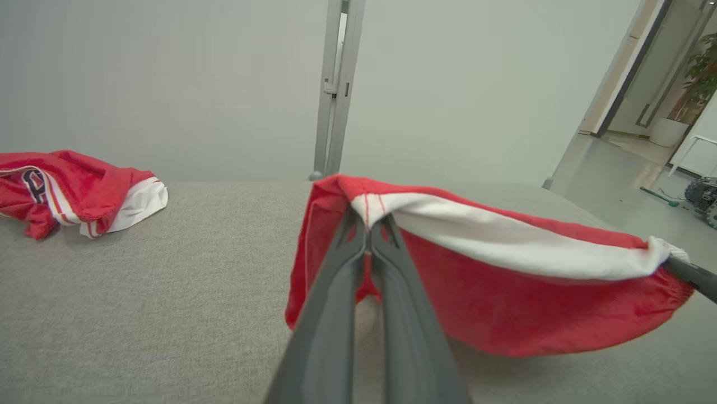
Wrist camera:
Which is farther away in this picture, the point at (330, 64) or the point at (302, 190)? point at (330, 64)
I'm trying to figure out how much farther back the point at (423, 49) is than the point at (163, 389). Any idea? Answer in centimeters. 53.0
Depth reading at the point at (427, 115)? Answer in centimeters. 82.0
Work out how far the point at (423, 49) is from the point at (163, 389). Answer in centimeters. 80.7
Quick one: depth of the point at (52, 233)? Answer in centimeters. 29.1
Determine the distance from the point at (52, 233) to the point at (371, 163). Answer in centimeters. 69.1
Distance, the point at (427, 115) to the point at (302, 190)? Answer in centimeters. 52.4
